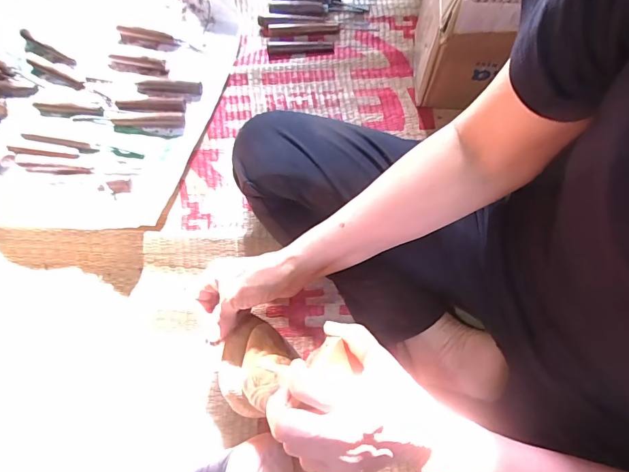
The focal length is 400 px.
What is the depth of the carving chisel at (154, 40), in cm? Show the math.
Edge pixels: (118, 32), (202, 49)
Actual size: about 14.3 cm
Apparent size = sqrt((202 - 118)^2 + (49 - 32)^2) = 86 px
Depth = focal length * actual size / apparent size = 400 * 14.3 / 86 = 66.5 cm
